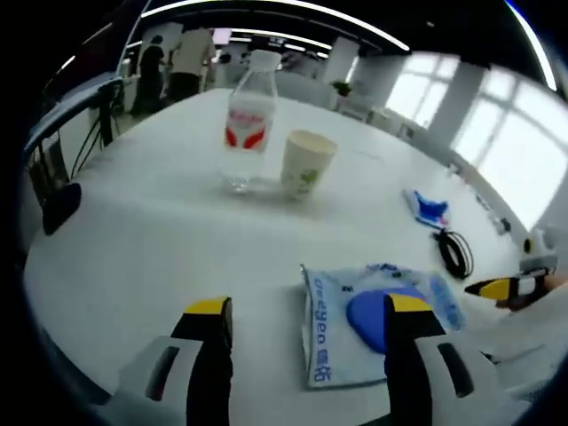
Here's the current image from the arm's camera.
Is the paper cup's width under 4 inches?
yes
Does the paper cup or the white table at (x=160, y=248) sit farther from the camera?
Between the paper cup and the white table, the more distant from the lens is the paper cup.
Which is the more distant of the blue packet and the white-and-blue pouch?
Of the pair the blue packet and the white-and-blue pouch, the one farther out is the blue packet.
